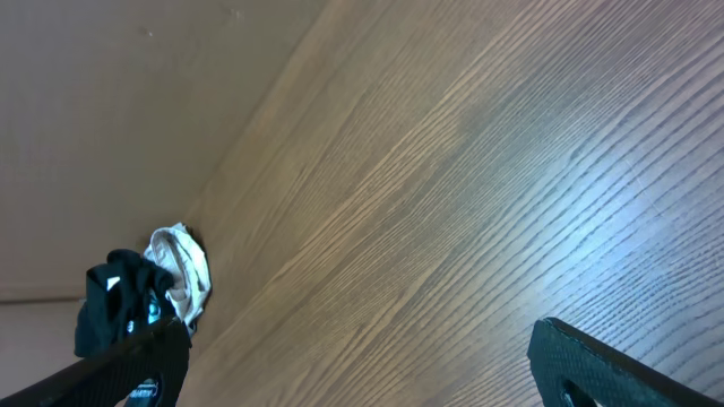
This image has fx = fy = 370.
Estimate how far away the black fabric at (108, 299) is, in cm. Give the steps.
Actual size: about 20.6 cm
Edge pixels: (78, 316), (165, 271)
Size in the image = sqrt((165 - 78)^2 + (316 - 271)^2) = 98 px
Depth = focal length * actual size / size in the image = 370 * 20.6 / 98 = 77.8 cm
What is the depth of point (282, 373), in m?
0.55
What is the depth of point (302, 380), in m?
0.51
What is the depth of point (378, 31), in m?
0.56
